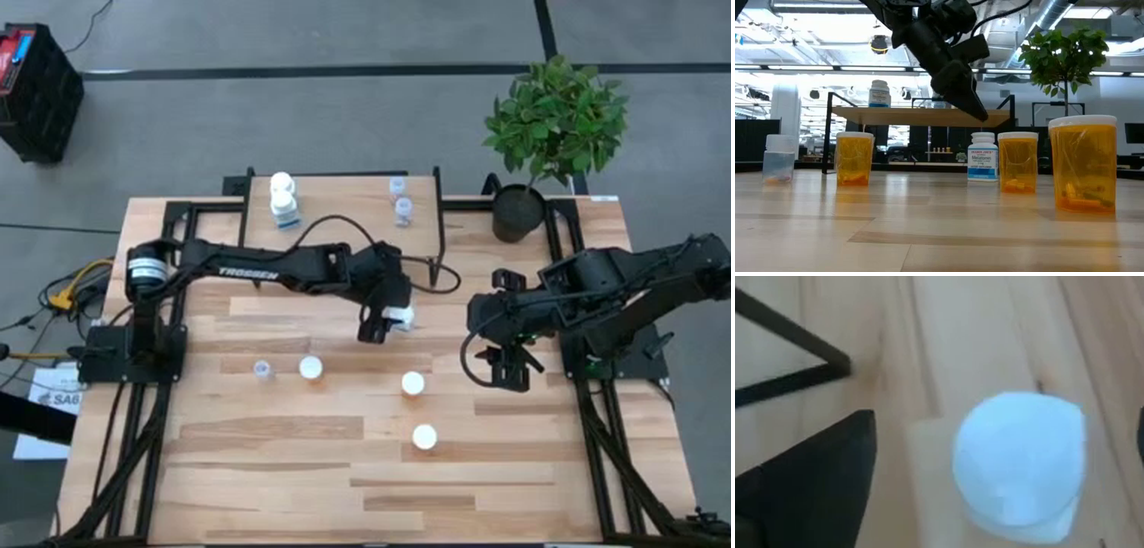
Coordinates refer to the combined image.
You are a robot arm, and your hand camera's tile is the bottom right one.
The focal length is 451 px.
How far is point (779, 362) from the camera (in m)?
0.264
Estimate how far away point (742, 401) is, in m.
0.261
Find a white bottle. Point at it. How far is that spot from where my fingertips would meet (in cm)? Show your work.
Where the fingertips would meet: at (1007, 430), depth: about 11.0 cm
White bottle: at (1019, 465), depth: about 12.7 cm
Forward = object depth - fingertip depth = 12.7 - 11.0 = 1.7 cm
Right of the fingertips: about 0.5 cm
Down from the fingertips: about 1.3 cm
Distance = sqrt(forward^2 + right^2 + down^2) = sqrt(1.7^2 + 0.5^2 + 1.3^2) = 2.2 cm
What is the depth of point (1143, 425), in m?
0.107
